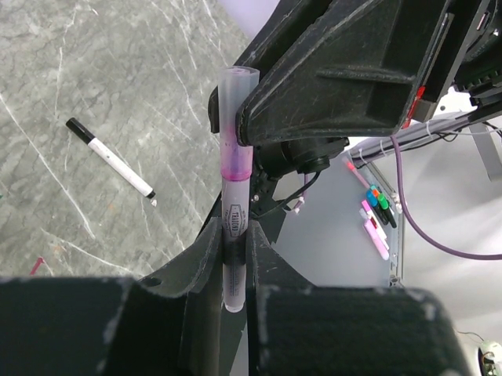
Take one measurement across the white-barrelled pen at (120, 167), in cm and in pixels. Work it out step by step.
Actual size ≈ 12.3 cm
Opposite edges: (68, 120), (153, 196)
Size in pixels = √((153 - 68)² + (196 - 120)²) = 114 px
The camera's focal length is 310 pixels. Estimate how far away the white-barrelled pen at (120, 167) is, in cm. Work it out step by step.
Distance = focal length · actual size / size in pixels = 310 · 12.3 / 114 = 33.4 cm
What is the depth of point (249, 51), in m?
0.110
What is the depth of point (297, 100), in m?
0.105
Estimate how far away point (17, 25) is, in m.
0.328
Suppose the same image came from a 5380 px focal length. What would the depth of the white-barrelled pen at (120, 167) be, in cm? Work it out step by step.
Distance = focal length · actual size / size in pixels = 5380 · 12.3 / 114 = 580.5 cm
